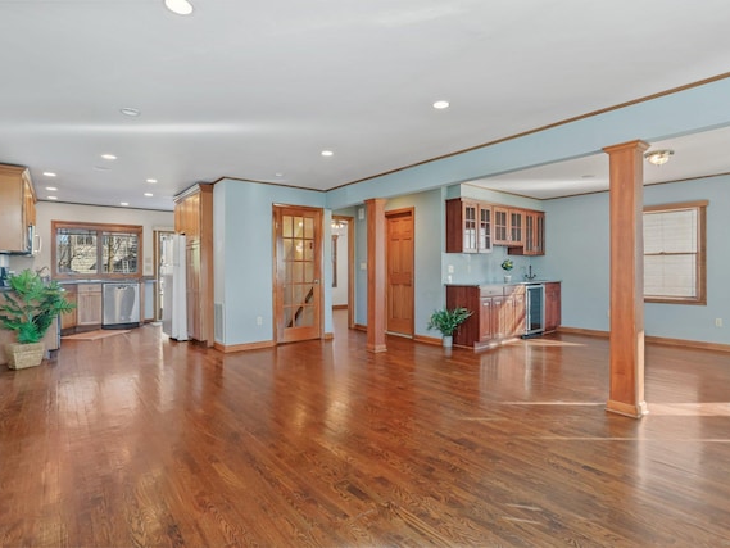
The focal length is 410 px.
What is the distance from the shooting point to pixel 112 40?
2.39 metres

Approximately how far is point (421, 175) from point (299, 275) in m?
2.71

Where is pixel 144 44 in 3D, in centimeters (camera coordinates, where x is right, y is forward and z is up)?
(-127, 243, 132)

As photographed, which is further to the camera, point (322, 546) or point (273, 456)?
point (273, 456)

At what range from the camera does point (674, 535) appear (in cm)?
179

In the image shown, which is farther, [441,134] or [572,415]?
[441,134]

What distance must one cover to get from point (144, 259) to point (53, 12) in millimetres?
7822

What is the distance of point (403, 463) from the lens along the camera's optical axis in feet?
8.23

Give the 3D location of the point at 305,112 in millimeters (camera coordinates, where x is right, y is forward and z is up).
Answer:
(-486, 3461, 1345)

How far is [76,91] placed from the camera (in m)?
3.08

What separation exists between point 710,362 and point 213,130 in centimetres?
628

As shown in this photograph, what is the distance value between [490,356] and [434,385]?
1.71 m

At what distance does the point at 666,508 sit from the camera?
199cm

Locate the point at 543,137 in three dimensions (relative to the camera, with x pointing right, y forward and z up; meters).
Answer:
(1.65, 3.77, 1.26)

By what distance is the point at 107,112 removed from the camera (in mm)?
3481

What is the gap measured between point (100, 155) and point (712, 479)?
6.14m

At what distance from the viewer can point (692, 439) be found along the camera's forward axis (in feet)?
9.14

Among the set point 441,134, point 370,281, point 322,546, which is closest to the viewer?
point 322,546

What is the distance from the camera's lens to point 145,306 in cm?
913

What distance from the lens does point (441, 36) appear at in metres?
2.33

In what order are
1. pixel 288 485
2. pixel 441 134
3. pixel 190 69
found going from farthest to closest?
pixel 441 134 > pixel 190 69 > pixel 288 485

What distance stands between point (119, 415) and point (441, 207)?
16.0 ft

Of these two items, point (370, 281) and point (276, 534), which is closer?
point (276, 534)
